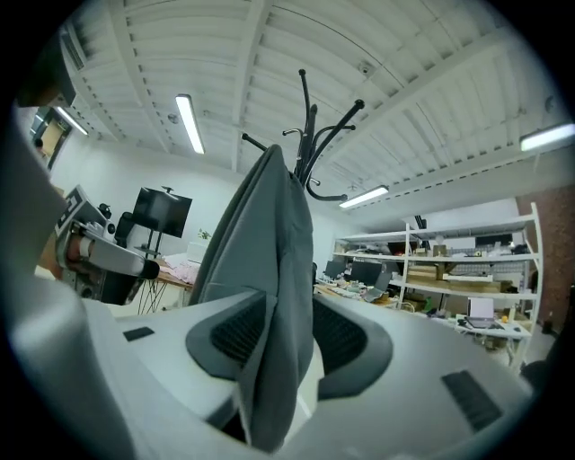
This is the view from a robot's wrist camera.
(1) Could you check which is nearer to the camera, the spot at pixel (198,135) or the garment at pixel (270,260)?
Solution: Closer: the garment at pixel (270,260)
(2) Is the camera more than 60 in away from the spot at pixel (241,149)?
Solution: yes
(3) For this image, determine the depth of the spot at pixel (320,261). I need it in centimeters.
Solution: The depth is 335.5 cm.
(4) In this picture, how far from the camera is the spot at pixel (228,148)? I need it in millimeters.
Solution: 2380 mm.
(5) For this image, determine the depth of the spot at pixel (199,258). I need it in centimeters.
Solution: Somewhere near 168.5 cm.
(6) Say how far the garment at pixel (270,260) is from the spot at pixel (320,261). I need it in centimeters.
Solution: approx 340.4 cm
